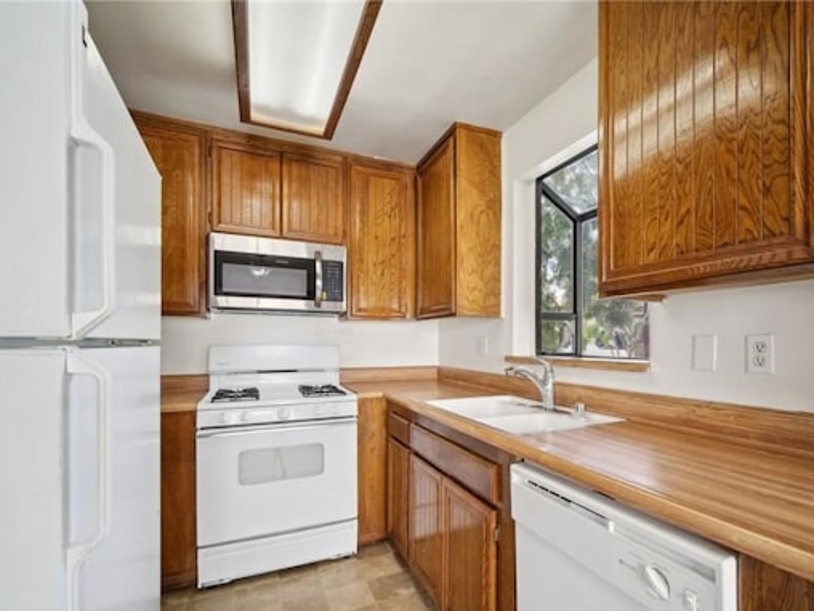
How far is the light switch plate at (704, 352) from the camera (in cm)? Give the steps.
Edge pixels: (704, 334), (704, 371)
Actual span ≈ 11.5 cm
Apparent span = 371 - 334 = 37 px
Focal length ≈ 410 px
Distance = focal length · actual span / apparent span = 410 · 11.5 / 37 = 127.4 cm
